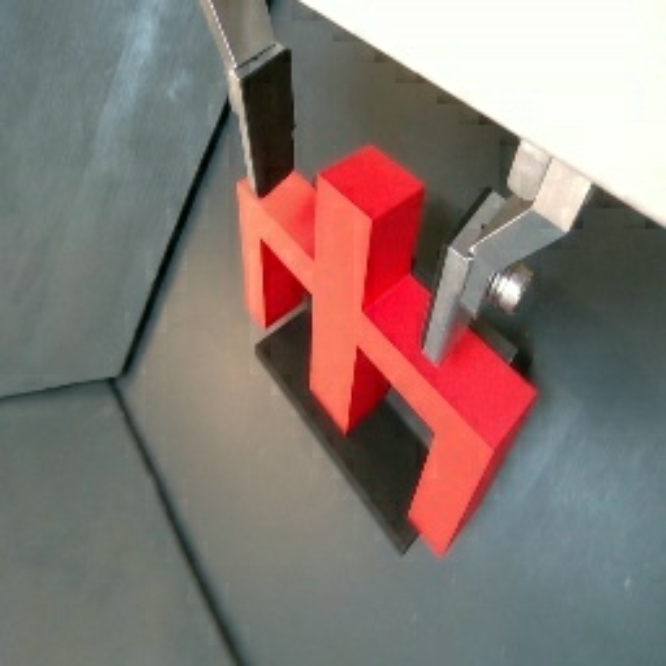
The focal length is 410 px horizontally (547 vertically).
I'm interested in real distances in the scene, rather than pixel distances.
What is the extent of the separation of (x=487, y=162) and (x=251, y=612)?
26.1cm

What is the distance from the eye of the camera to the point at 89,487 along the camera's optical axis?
1.100 feet

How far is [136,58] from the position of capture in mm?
309

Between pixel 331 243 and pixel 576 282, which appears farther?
pixel 576 282

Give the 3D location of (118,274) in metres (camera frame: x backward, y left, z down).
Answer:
(-0.349, 0.179, -0.038)

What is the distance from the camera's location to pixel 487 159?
21.3 centimetres

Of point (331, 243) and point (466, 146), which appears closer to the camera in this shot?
point (331, 243)

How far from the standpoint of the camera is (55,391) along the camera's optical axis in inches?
15.06

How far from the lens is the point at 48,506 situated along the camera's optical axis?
1.073 ft

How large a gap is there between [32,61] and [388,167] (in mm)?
306

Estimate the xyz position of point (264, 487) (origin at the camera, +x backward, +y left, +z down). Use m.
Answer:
(-0.280, 0.043, 0.081)

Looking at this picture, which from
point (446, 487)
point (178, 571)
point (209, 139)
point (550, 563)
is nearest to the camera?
point (446, 487)

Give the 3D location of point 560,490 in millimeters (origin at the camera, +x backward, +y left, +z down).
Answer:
(-184, -107, 54)

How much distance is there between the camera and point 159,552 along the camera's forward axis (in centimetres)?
31.1

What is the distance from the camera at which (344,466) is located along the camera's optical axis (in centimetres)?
20.4

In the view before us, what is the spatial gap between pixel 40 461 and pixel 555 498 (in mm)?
388

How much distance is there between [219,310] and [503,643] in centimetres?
24.4

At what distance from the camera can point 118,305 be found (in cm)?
35.6

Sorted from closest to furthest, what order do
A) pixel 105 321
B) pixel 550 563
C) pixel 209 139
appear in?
pixel 550 563 < pixel 209 139 < pixel 105 321

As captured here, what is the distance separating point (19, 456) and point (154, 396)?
4.77 inches

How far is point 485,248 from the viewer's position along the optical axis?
0.10m

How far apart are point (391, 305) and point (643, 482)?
11.9 cm

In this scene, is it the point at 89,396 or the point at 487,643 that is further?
the point at 89,396
